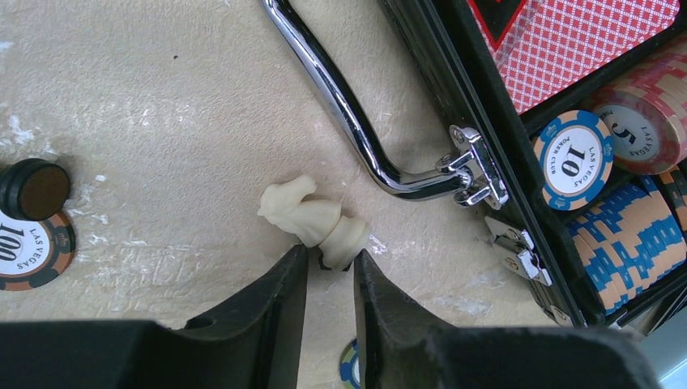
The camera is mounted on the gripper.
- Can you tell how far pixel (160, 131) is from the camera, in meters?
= 0.127
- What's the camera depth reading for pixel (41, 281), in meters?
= 0.130
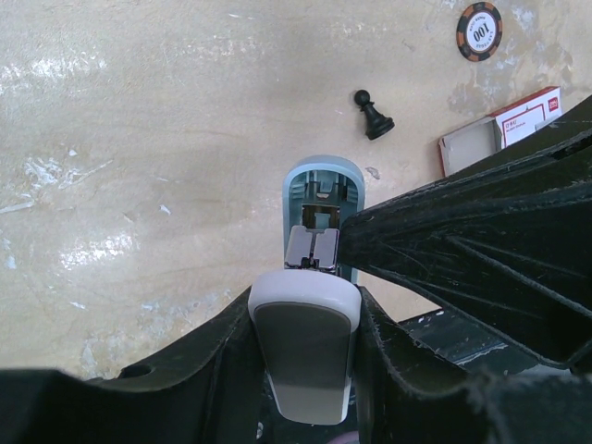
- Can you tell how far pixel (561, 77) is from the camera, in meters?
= 0.314
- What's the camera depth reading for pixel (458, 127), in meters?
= 0.301
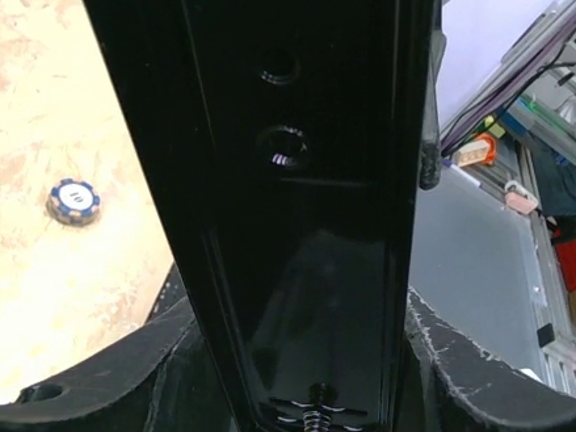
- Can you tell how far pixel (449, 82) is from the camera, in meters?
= 0.853
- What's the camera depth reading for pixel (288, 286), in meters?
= 0.093
